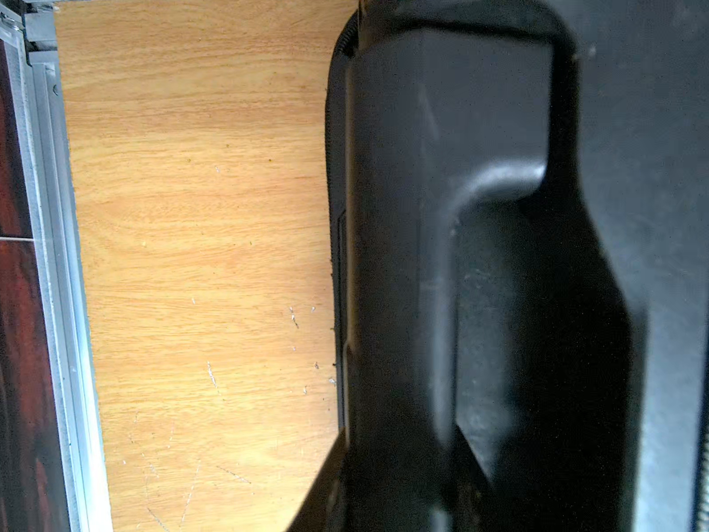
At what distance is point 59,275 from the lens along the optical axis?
30.6 centimetres

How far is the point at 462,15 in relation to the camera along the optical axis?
0.060 metres

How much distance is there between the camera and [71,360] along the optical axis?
0.318 meters

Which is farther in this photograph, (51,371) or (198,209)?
(51,371)

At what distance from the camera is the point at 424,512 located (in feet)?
0.220

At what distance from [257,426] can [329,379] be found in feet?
0.241

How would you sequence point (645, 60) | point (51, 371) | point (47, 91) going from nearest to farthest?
point (645, 60) < point (47, 91) < point (51, 371)

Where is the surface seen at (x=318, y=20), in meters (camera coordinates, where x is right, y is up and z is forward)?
(-0.028, 0.191, 0.253)

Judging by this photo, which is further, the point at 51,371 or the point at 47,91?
the point at 51,371

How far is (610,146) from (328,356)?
24.0cm

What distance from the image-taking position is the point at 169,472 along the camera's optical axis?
0.280 metres

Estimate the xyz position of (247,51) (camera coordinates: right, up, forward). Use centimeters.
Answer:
(-8.7, 16.7, 25.9)

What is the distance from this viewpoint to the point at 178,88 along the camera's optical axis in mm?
265

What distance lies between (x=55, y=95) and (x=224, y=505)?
360mm

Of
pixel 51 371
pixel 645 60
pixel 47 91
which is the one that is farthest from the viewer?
pixel 51 371

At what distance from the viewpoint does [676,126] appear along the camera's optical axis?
56 millimetres

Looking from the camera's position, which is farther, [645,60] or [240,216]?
[240,216]

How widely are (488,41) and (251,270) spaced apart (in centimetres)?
24.1

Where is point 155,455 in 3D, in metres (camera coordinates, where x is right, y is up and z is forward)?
(-0.170, -0.154, 0.280)

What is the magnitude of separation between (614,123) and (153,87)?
0.321 metres

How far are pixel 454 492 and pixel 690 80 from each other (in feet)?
0.324

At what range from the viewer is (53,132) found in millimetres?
285

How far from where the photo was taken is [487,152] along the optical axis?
59 mm
